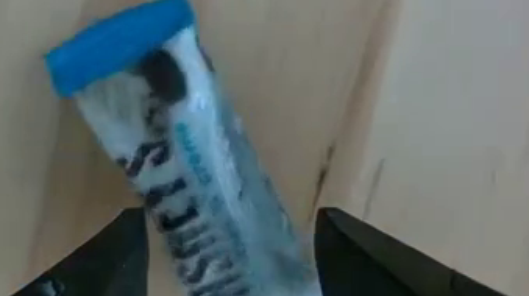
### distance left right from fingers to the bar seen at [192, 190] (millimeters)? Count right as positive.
-11

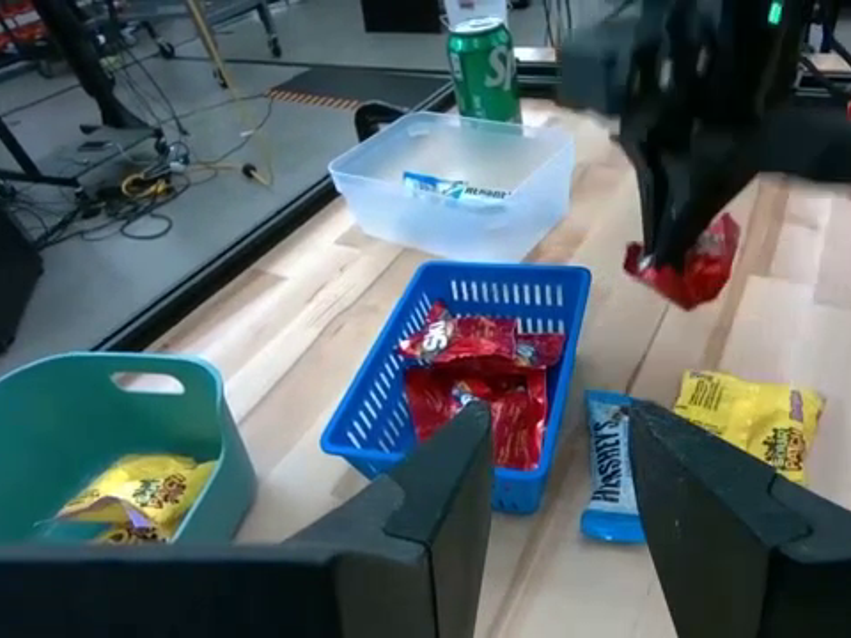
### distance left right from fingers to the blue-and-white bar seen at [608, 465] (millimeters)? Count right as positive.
40

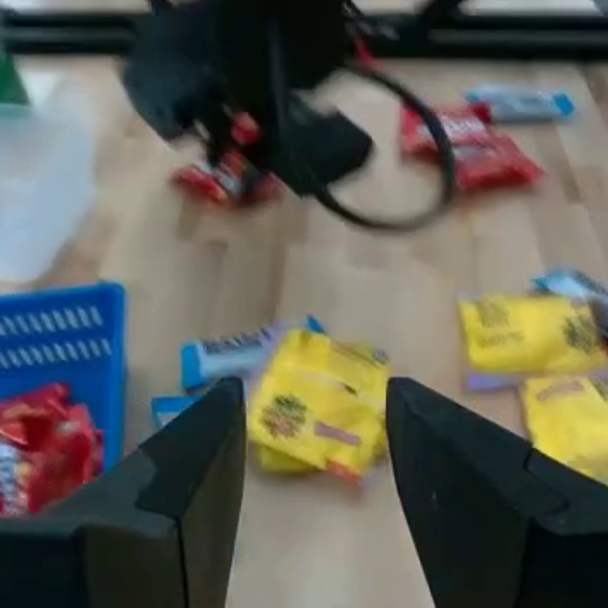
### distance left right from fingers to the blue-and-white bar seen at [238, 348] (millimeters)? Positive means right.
-28

